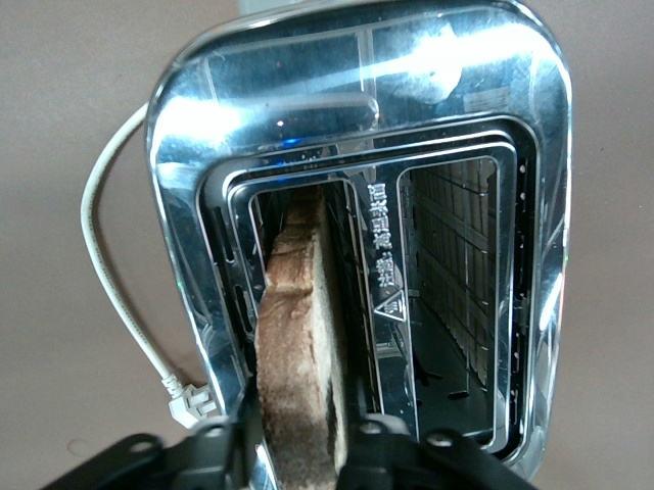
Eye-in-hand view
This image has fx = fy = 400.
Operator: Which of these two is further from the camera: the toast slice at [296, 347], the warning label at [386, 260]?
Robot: The more distant is the warning label.
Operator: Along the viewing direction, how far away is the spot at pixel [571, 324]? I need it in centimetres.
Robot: Depth: 39.3 centimetres.
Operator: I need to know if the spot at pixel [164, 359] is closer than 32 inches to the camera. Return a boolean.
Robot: True
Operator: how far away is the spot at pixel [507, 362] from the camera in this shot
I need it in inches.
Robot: Roughly 6.8 inches from the viewpoint.
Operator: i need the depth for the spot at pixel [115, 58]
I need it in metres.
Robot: I'd say 0.273 metres.
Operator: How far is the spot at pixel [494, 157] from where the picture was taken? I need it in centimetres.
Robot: The spot at pixel [494, 157] sits about 13.7 centimetres away.
